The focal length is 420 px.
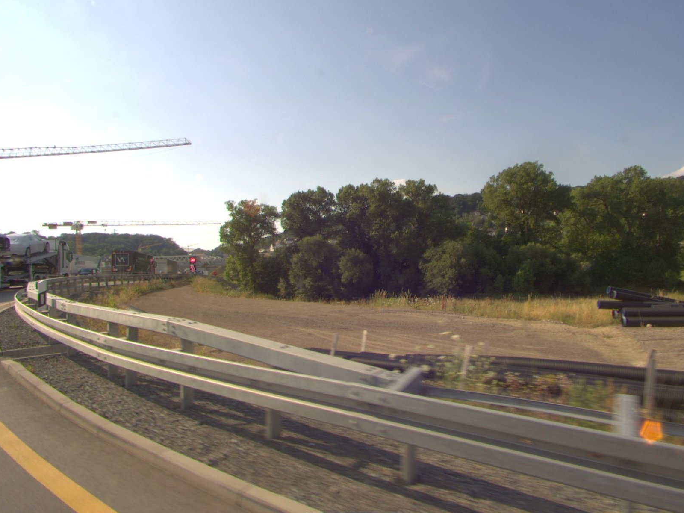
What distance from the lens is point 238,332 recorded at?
13775 millimetres

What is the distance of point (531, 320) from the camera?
59.5 feet

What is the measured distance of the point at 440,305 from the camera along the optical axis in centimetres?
2265

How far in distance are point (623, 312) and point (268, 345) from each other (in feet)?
41.6

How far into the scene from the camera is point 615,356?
10604 mm

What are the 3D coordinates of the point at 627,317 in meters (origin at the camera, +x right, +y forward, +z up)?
(10.20, 14.57, -2.09)

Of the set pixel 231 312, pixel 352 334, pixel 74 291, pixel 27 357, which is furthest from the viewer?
pixel 74 291

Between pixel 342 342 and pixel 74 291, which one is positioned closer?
pixel 342 342

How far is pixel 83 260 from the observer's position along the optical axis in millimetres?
68934

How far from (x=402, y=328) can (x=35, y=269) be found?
3114 centimetres

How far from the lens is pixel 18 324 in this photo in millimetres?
10596

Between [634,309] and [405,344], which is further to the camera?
[634,309]

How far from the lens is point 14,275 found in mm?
30319

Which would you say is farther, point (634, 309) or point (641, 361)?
point (634, 309)

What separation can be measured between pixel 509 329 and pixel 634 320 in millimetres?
4257

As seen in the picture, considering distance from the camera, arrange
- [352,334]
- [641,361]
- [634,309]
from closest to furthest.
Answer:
[641,361], [352,334], [634,309]

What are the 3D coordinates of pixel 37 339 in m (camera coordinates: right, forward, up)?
(-6.30, 8.92, -1.66)

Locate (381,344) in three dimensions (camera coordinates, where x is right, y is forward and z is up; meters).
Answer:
(1.14, 12.02, -2.43)

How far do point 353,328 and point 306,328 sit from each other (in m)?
1.65

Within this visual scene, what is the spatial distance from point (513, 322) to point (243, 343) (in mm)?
11344

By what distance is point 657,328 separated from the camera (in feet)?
46.0

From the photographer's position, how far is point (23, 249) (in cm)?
3087

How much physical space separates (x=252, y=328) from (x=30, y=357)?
26.2 feet
